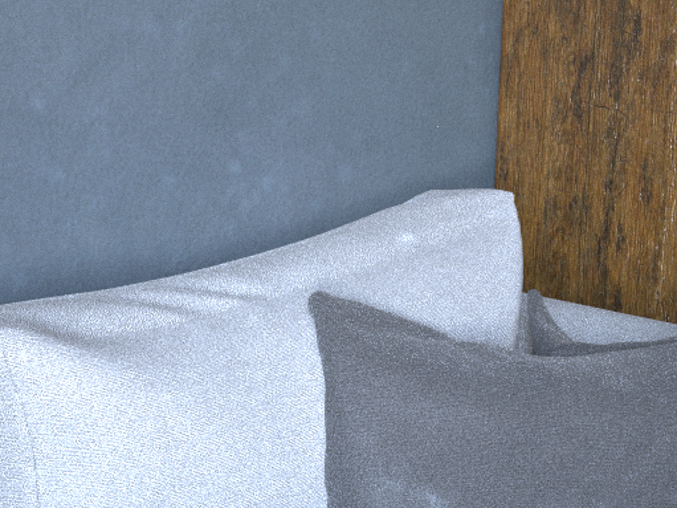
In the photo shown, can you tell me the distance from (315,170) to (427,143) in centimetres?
28

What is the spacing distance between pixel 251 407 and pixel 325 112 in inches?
27.4

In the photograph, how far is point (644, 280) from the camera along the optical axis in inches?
76.9

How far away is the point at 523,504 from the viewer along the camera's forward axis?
117 centimetres

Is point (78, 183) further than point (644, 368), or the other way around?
point (78, 183)

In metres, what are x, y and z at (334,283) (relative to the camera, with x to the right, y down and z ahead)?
(-0.01, 0.03, 1.39)

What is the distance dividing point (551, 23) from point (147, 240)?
0.84 meters

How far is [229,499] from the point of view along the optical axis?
1.15m

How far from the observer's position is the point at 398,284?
56.6 inches

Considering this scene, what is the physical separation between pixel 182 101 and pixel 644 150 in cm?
79

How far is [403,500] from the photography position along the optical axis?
1.17 meters

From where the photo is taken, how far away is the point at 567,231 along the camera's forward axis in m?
2.03

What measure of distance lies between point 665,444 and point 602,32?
0.89m

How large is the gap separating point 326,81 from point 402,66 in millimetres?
182

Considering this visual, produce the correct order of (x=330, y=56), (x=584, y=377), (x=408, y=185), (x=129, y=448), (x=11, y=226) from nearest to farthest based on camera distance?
(x=129, y=448)
(x=584, y=377)
(x=11, y=226)
(x=330, y=56)
(x=408, y=185)

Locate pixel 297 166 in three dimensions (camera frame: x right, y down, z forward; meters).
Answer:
(-0.06, -0.13, 1.74)

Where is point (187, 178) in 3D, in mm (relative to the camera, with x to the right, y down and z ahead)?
(-204, -102, 1578)

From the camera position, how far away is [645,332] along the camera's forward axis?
5.66ft

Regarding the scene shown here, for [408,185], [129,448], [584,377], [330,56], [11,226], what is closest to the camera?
[129,448]

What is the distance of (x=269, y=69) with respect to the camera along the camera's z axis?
1661 mm

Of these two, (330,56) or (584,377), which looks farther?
(330,56)

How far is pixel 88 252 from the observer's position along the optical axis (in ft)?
4.83

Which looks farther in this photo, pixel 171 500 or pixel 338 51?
pixel 338 51
